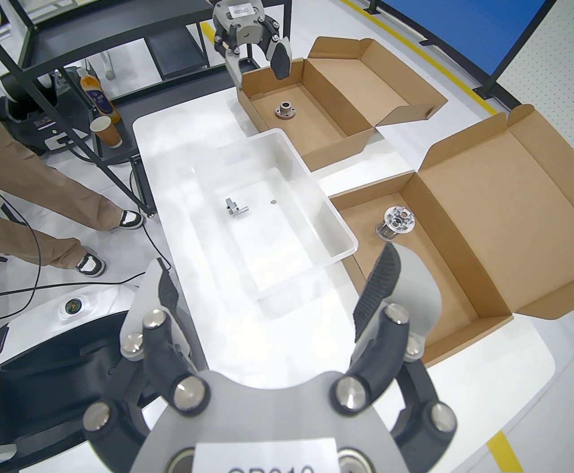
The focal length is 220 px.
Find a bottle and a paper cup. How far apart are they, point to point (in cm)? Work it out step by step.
Bottle: at (91, 91), depth: about 73.4 cm
Paper cup: at (107, 132), depth: about 75.0 cm
Difference in the image plane: about 17.6 cm
Depth difference = 75.0 - 73.4 = 1.6 cm
Total distance = sqrt(difference in the image plane^2 + depth difference^2) = sqrt(17.6^2 + 1.6^2) = 17.7 cm
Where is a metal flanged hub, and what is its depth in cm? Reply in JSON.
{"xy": [283, 109], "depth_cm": 56.7}
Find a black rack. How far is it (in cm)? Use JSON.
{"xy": [67, 32], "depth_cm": 51.2}
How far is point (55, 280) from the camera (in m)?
0.99
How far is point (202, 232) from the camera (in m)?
0.45
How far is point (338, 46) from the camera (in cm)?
59.9
